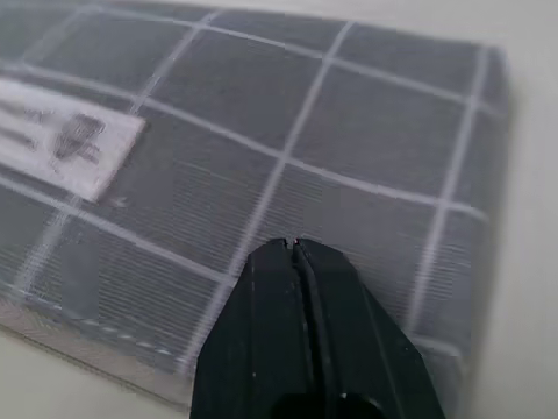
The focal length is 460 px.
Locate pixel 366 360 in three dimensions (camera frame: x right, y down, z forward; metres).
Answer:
(0.012, 0.020, 0.061)

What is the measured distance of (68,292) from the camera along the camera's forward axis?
9.5 centimetres

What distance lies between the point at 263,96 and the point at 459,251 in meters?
0.066

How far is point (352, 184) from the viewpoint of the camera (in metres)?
0.116

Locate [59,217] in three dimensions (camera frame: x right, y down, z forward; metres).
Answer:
(-0.053, 0.002, 0.106)

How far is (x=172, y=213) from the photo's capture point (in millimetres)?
109

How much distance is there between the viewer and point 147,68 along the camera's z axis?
0.443 ft

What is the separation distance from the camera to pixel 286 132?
12.4 centimetres

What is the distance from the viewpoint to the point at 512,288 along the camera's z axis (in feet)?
0.366

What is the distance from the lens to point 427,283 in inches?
3.96

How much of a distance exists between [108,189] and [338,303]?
0.227 feet

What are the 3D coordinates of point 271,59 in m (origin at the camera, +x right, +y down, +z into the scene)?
(-0.002, -0.045, 0.139)

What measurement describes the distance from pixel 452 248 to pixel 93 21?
0.129 meters

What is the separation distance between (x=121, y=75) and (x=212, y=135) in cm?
3.6

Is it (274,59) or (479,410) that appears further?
(274,59)

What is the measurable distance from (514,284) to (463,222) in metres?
0.019

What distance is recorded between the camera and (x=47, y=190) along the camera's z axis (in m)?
0.111

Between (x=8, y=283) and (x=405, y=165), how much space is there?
98 mm

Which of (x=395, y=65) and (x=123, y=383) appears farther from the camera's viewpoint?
(x=395, y=65)

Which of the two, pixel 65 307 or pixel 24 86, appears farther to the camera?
pixel 24 86

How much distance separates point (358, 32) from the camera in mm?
148
